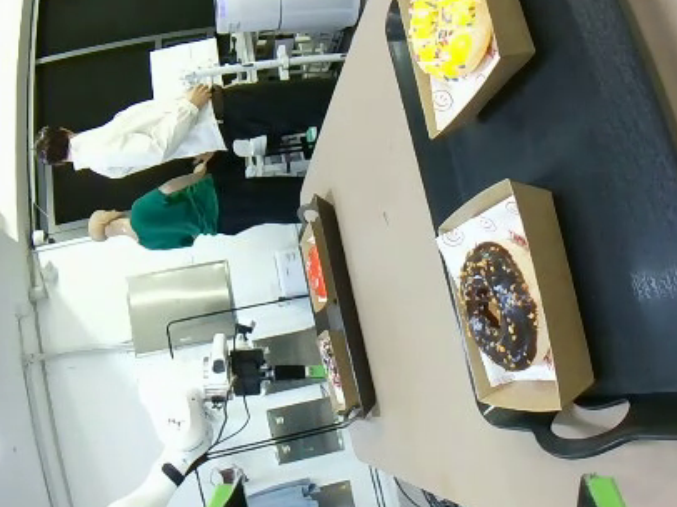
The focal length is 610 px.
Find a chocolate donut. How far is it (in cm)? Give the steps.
Location: (501, 304)
Endpoints: (482, 244), (518, 370)
Apparent span = √((518 - 482)² + (370 - 244)²) = 131 px
Physical span ≈ 9.0 cm
Distance = focal length · physical span / apparent span = 610 · 9.0 / 131 = 41.9 cm
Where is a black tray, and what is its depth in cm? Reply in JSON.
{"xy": [574, 127], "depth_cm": 33.7}
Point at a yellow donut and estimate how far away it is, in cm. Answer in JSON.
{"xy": [449, 32], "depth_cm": 38.3}
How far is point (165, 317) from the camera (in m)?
4.18
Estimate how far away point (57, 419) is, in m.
3.83
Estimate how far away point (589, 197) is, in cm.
33.9
